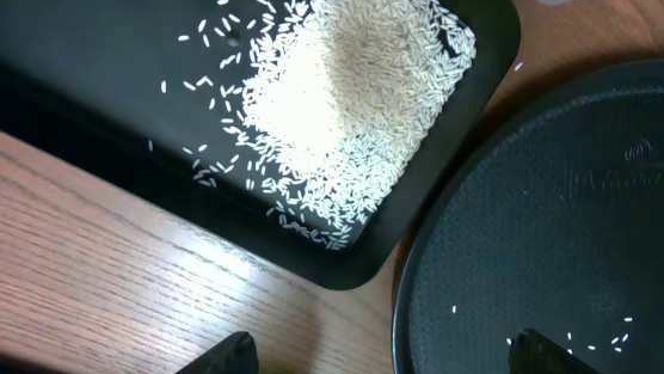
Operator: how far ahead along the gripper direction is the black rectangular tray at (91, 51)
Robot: Approx. 15.3 cm
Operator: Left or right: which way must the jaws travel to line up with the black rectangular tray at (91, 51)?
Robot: Left
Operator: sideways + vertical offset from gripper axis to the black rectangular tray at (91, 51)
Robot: 15.8 cm to the left, 5.9 cm up
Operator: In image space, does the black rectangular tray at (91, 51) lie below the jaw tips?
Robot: No
